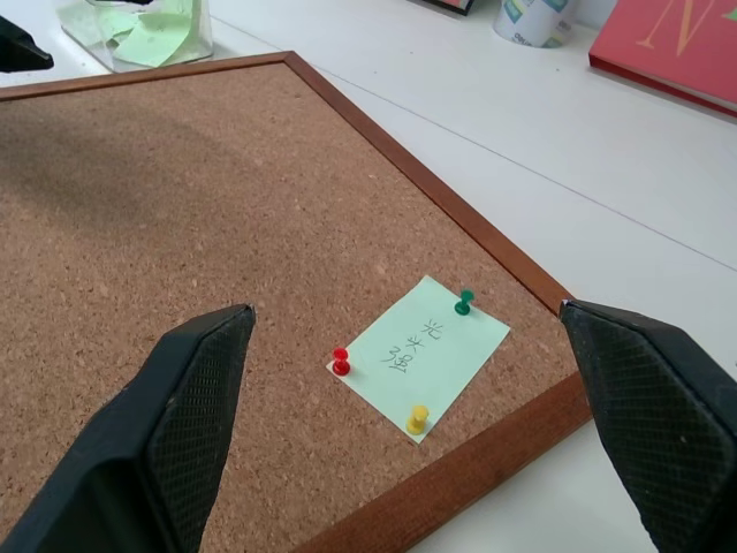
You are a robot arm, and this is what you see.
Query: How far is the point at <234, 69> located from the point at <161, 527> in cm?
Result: ~40.8 centimeters
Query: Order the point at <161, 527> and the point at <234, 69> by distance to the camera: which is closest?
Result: Should be the point at <161, 527>.
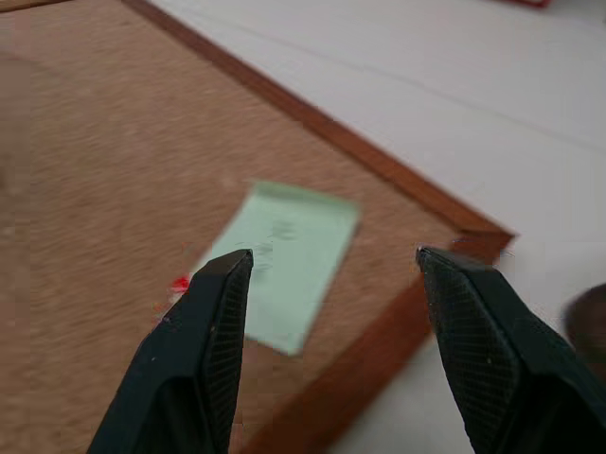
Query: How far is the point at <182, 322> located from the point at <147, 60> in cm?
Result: ~25.2 centimeters
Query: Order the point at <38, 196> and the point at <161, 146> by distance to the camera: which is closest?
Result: Should be the point at <38, 196>.
